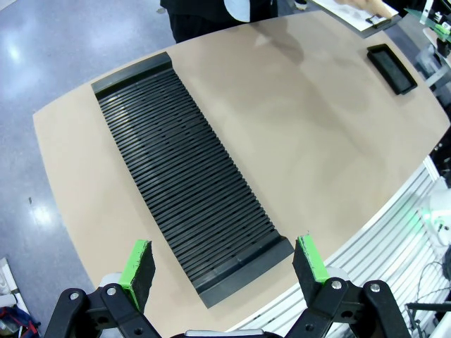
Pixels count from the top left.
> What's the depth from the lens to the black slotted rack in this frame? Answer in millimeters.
455 mm
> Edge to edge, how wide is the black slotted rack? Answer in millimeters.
177 mm
